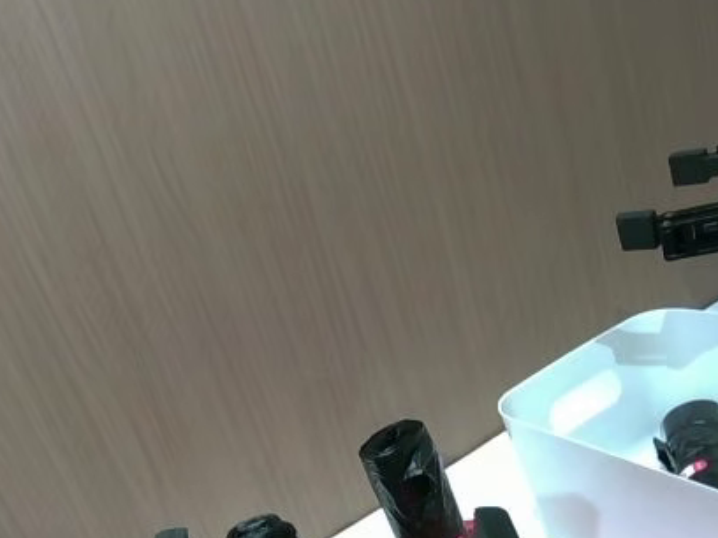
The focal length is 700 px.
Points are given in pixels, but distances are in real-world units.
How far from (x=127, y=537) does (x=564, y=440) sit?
0.331m

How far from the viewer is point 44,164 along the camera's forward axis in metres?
0.478

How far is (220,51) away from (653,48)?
46.1 cm

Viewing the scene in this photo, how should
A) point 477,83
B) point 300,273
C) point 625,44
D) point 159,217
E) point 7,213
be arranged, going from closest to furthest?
1. point 7,213
2. point 159,217
3. point 300,273
4. point 477,83
5. point 625,44

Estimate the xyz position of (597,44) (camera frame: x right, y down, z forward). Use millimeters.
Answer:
(231, -218, 709)

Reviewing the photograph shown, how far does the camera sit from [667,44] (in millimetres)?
755

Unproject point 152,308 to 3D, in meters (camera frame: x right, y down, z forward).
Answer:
(-0.158, 0.030, 0.518)

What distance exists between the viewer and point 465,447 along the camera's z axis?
0.678 meters

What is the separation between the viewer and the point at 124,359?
20.03 inches

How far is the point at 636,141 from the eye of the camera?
747mm

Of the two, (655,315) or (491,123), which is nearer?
(655,315)

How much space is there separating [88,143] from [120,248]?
3.10 inches

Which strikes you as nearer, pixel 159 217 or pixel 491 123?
pixel 159 217

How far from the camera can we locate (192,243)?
0.532 meters

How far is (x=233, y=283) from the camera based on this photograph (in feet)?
1.802

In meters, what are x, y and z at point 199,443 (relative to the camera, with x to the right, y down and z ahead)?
(-0.127, 0.140, 0.540)

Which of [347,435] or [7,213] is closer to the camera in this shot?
[7,213]

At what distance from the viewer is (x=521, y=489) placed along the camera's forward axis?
60.3 cm

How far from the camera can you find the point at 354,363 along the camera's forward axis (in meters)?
0.608

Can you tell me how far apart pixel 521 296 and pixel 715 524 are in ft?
1.122

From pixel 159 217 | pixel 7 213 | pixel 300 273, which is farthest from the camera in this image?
pixel 300 273

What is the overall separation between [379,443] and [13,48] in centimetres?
36.0

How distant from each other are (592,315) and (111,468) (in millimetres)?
504
